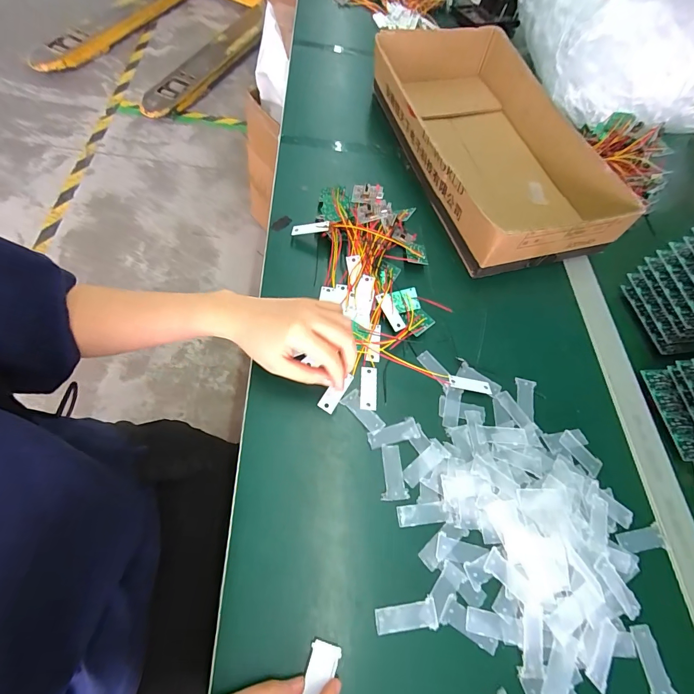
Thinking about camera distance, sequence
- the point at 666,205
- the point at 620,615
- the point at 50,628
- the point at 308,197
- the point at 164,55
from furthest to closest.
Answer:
the point at 164,55, the point at 666,205, the point at 308,197, the point at 620,615, the point at 50,628

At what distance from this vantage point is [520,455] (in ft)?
1.17

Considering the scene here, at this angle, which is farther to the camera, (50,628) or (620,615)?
(620,615)

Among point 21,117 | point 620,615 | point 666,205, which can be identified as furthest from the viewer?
point 21,117

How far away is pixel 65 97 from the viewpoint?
1748 mm

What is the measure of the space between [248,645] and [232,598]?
3.2 cm

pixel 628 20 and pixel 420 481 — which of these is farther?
pixel 628 20

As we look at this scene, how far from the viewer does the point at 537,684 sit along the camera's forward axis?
28.1cm

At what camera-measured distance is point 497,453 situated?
0.35 m

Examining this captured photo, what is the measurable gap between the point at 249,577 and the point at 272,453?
0.10 m

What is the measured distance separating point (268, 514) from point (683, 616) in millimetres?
370

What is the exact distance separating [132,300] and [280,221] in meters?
0.21

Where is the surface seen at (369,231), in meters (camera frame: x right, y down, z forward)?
(0.026, -0.135, 0.433)

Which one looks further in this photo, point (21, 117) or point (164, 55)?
point (164, 55)

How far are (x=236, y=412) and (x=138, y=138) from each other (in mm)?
1410

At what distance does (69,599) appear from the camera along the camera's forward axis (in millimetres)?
291

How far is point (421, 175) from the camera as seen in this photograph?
1.731 feet

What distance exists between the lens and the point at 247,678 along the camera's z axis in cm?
25.8

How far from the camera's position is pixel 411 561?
310 millimetres

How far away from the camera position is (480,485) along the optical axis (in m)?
0.33

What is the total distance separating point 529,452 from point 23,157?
2116 millimetres

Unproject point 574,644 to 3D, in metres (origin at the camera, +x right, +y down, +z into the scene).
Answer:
(0.176, 0.231, 0.287)

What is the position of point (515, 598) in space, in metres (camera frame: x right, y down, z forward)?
(0.137, 0.204, 0.301)
